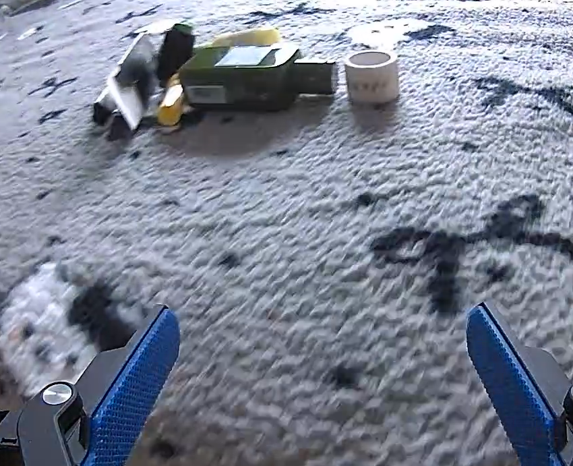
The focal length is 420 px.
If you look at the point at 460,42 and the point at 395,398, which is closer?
the point at 395,398

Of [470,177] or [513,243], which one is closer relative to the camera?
[513,243]

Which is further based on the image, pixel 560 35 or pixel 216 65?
pixel 560 35

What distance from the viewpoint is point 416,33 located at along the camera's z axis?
1.020 feet

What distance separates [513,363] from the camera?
0.080 meters

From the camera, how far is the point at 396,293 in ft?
0.480

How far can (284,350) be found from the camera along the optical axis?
0.142 metres

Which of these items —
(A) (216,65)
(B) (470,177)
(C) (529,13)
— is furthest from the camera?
(C) (529,13)

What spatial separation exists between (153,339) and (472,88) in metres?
0.237

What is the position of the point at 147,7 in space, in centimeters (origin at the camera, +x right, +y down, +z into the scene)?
(-22.8, -35.1, 56.5)

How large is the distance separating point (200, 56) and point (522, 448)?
0.282m

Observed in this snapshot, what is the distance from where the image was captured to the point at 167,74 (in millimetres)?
300

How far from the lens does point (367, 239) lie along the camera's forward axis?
165 millimetres

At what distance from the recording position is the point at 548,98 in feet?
0.708

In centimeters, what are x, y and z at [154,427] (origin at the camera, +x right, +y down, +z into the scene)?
(-4.9, 7.1, 13.5)

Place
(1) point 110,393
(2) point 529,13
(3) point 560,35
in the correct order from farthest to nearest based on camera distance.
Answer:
(2) point 529,13, (3) point 560,35, (1) point 110,393

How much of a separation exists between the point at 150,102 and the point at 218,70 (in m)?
0.080

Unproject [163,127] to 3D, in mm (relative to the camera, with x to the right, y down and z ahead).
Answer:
(-85, -70, 268)

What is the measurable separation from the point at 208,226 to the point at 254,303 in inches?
1.92

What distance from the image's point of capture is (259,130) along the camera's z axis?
243 millimetres

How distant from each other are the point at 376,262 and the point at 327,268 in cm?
1.9

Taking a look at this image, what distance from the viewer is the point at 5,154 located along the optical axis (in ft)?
0.977

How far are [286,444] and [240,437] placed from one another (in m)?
0.016
